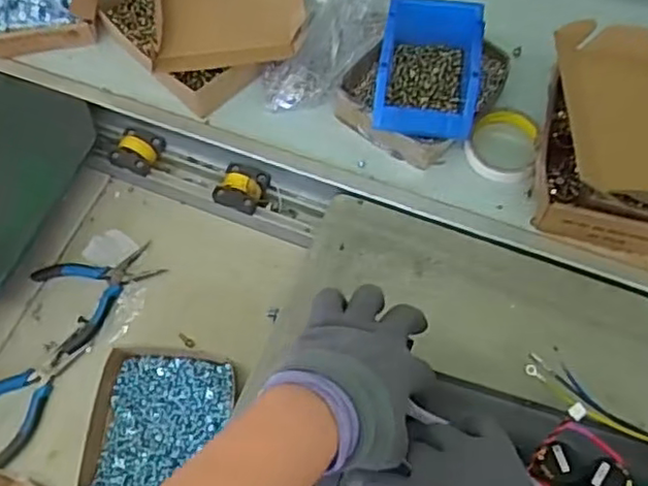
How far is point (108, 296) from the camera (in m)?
0.79
